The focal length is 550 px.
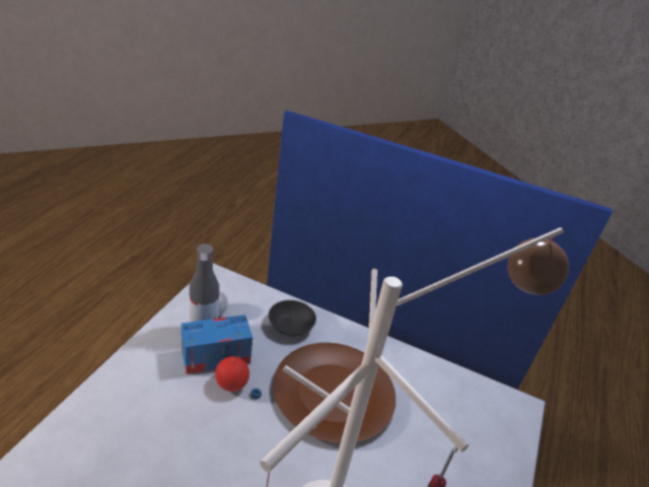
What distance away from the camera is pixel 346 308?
1.747m

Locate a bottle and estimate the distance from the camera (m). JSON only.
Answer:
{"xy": [204, 287], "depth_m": 1.058}

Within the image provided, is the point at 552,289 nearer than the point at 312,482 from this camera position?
Yes

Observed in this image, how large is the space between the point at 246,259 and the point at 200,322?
179.7 centimetres

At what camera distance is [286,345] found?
1178 mm

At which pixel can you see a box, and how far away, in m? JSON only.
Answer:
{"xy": [215, 342], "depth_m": 1.052}

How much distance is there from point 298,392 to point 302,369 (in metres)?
0.055

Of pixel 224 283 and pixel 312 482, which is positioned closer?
pixel 312 482

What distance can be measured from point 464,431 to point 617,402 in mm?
1727

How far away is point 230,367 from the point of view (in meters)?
1.031

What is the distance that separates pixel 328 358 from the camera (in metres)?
1.155

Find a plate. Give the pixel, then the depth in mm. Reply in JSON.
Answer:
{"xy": [328, 375], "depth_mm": 1123}

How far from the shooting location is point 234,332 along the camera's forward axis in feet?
3.545

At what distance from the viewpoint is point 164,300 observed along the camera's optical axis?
8.343ft

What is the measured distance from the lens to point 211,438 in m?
0.973

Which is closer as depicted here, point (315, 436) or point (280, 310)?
point (315, 436)

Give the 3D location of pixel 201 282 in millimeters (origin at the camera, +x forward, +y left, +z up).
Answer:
(1055, 238, -75)

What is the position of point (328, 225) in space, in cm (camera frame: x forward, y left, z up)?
(161.3, -0.9, 5.1)

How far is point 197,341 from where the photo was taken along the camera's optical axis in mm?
1047

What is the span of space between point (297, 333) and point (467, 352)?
2.224 ft

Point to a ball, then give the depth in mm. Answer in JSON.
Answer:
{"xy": [538, 268], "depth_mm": 615}
